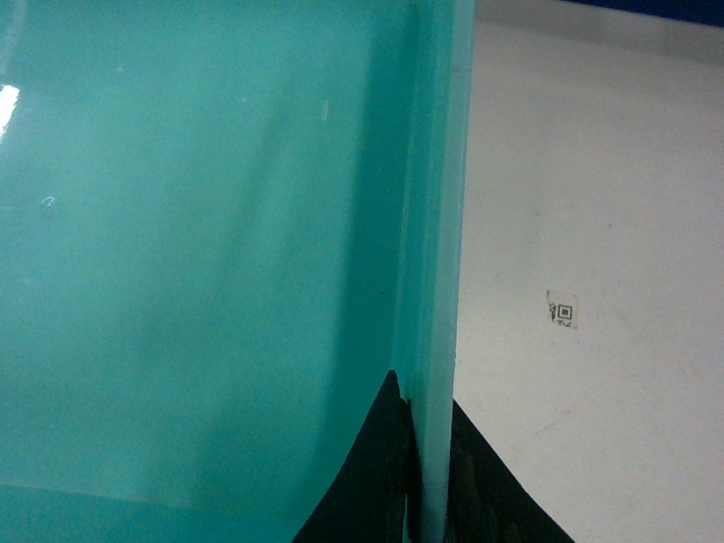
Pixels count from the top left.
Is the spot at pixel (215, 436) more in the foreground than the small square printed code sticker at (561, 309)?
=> yes
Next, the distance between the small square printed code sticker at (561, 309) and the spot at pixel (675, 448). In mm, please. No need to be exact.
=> 89 millimetres
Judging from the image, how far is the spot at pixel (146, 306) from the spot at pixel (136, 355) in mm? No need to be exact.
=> 20 millimetres
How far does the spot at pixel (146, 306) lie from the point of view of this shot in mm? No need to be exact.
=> 180 millimetres
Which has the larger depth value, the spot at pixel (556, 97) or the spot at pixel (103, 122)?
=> the spot at pixel (556, 97)
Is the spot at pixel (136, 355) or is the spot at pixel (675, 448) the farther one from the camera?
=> the spot at pixel (675, 448)
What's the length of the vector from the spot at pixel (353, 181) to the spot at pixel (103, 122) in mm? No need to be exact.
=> 109 millimetres
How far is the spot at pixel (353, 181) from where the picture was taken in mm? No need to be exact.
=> 190 millimetres
